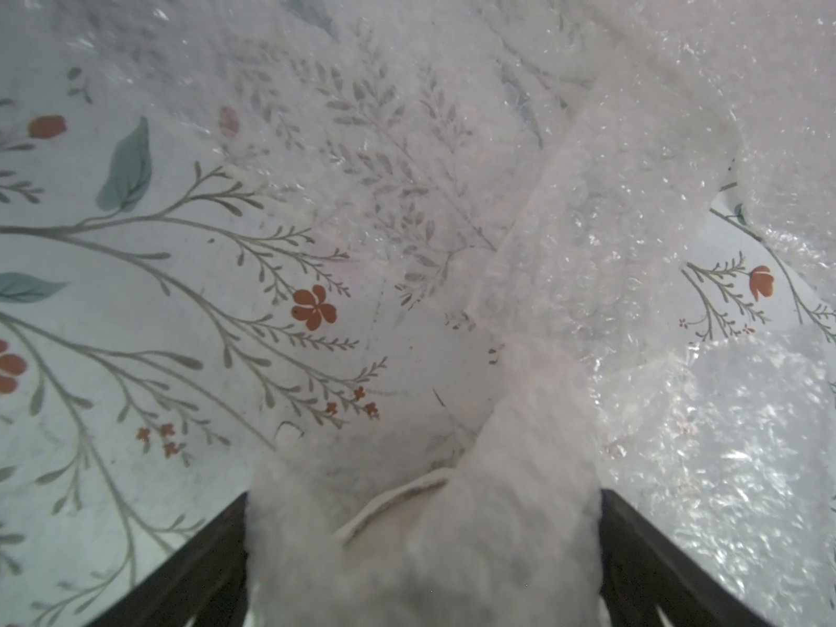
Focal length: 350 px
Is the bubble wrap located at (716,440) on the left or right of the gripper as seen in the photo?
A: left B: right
B

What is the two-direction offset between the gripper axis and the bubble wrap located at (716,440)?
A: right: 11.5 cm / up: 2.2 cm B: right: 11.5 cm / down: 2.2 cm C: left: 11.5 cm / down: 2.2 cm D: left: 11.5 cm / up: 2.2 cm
B

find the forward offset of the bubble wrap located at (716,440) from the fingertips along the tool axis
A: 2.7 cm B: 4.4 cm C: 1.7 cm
B

